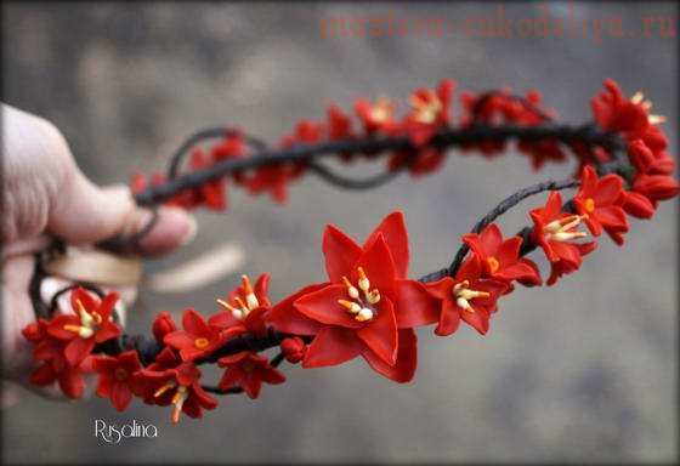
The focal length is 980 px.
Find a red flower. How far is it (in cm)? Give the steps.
Pixel: (362, 303)
Opposite edges: (332, 364), (402, 215)
Size in the image = sqrt((402 - 332)^2 + (364 - 215)^2) = 165 px
True size ≈ 4.3 cm
Depth = focal length * true size / size in the image = 980 * 4.3 / 165 = 25.5 cm
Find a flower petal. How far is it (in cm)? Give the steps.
Pixel: (381, 333)
Opposite edges: (381, 299), (386, 363)
Size in the image = sqrt((386 - 381)^2 + (363 - 299)^2) = 64 px
True size ≈ 1.7 cm
Depth = focal length * true size / size in the image = 980 * 1.7 / 64 = 26.0 cm
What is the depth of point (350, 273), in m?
0.26
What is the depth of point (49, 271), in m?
0.37
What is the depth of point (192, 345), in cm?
27.1
